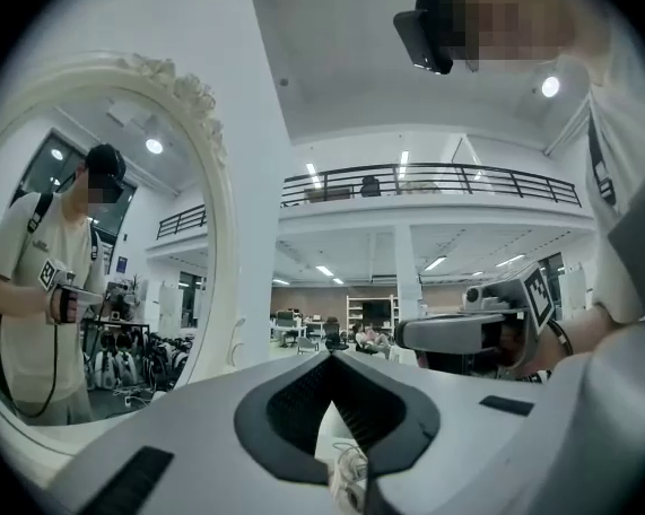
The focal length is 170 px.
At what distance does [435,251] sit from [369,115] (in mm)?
3507

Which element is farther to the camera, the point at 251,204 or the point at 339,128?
the point at 339,128

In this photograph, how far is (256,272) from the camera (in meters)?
0.51

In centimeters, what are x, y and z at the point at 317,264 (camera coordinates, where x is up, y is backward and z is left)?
(-20.2, -470.7, 12.7)

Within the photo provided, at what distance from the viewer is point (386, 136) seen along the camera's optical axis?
3.67m

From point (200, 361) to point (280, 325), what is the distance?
5.54m

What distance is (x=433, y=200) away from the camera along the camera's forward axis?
2.32 metres

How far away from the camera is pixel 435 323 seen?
123 mm

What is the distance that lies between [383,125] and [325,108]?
1.33m

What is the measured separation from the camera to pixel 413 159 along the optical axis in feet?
13.53

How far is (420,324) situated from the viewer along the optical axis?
12.7 centimetres

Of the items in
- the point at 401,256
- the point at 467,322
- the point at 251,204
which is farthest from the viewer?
the point at 401,256

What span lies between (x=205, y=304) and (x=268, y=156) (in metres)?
0.55

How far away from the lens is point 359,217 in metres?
2.57

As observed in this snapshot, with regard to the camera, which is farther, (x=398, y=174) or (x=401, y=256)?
(x=398, y=174)

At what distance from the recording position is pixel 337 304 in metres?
5.43

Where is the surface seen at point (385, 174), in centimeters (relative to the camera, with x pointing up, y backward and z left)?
(156.6, -290.7, -116.7)

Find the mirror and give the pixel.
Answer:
(215, 190)
